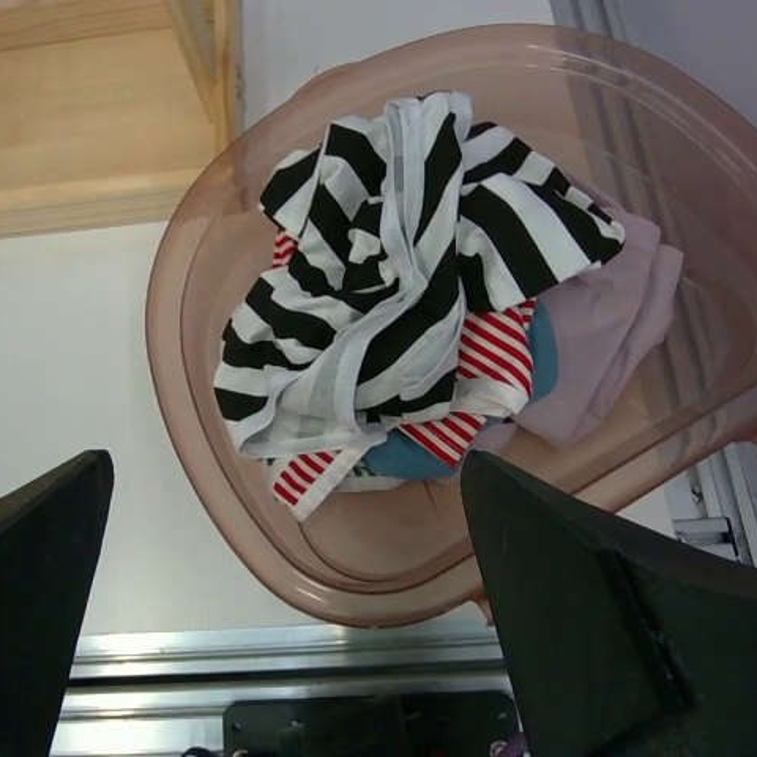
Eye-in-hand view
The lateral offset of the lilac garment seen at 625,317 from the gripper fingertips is 24.2 centimetres right.
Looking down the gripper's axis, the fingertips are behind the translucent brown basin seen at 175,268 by 24.7 centimetres.
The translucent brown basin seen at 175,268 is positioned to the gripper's left.
